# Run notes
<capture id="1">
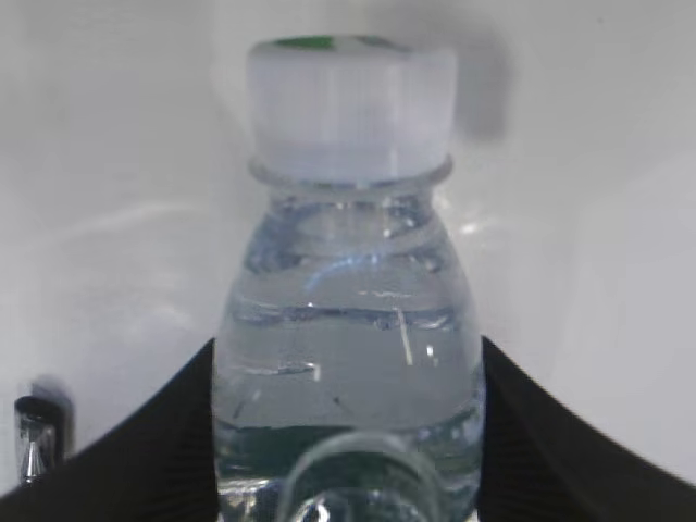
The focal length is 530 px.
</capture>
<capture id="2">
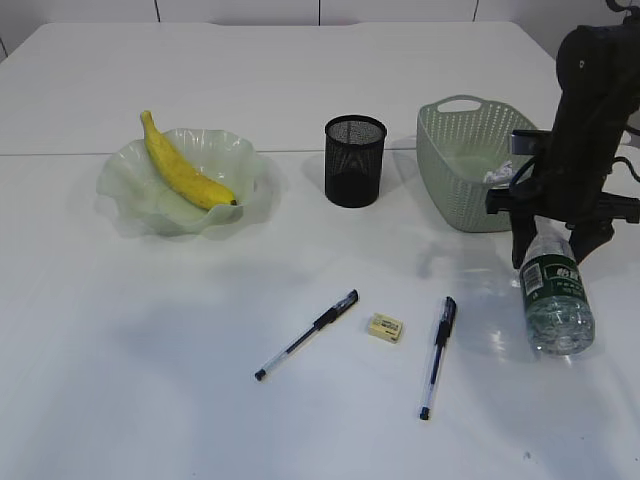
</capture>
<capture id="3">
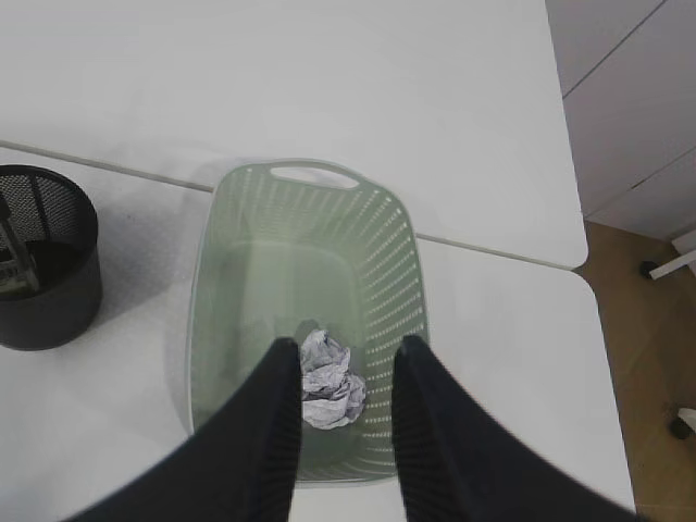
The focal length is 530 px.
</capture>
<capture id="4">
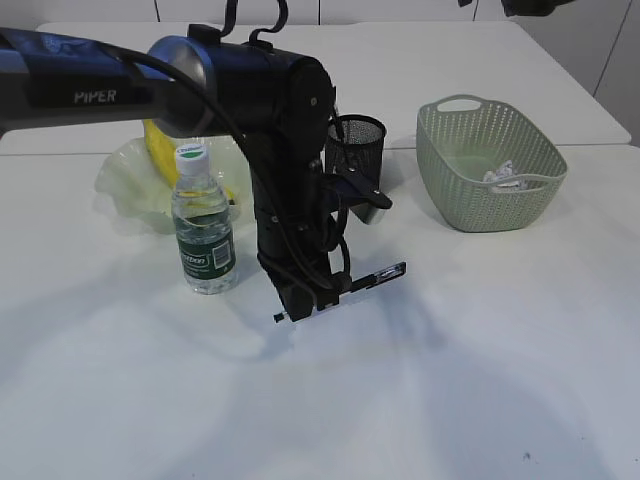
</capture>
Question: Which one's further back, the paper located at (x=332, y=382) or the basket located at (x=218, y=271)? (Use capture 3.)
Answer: basket

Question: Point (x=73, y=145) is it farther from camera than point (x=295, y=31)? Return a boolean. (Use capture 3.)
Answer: false

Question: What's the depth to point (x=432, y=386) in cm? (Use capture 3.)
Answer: 9.2

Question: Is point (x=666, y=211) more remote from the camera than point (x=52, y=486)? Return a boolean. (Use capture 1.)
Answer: true

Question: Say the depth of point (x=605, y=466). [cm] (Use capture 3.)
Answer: 47.3

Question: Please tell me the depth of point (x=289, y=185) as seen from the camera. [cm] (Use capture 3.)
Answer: 40.2

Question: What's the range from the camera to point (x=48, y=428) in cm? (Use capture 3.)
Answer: 34.5

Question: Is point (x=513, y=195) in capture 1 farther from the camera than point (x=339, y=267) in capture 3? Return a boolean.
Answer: false

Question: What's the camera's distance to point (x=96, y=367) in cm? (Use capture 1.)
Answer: 16.6

